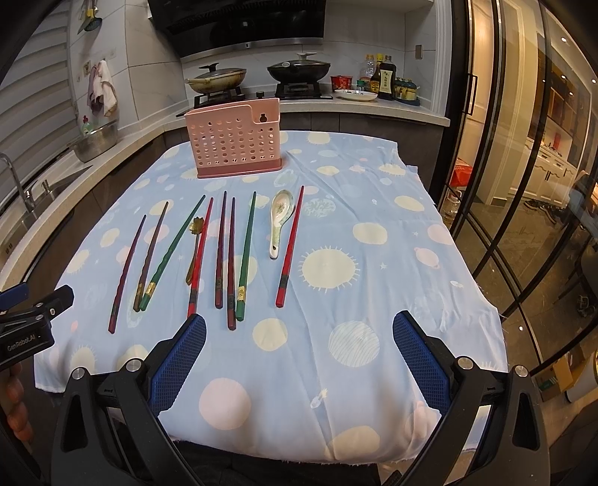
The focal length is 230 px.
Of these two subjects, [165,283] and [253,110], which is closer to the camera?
[165,283]

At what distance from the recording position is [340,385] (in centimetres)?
17.3

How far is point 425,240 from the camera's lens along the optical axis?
30.0 cm

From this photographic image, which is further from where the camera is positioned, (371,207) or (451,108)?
(451,108)

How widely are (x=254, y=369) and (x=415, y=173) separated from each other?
0.499 m

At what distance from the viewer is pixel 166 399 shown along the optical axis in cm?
6.3

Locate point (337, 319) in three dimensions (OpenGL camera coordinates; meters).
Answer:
(0.036, -0.067, -0.220)

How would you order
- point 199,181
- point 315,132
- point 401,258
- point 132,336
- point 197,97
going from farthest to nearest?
point 197,97 → point 315,132 → point 199,181 → point 401,258 → point 132,336

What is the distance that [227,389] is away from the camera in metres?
0.169

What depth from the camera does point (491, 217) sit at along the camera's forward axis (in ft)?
5.345

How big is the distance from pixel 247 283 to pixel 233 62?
1.500m

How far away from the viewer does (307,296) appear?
241mm

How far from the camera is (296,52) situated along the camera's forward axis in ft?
3.357

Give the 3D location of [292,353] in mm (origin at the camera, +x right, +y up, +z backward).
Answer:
(-7, -92, -195)

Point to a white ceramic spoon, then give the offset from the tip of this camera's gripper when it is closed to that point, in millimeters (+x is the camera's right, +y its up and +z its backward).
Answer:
[279,221], offset (-30, 80, -200)

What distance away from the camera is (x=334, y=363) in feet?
0.617

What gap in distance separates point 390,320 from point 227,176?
40.5cm

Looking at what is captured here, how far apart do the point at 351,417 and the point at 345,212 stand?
27.6cm

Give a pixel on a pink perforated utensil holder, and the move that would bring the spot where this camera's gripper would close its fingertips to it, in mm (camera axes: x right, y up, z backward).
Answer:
[236, 144], offset (-125, 245, -277)
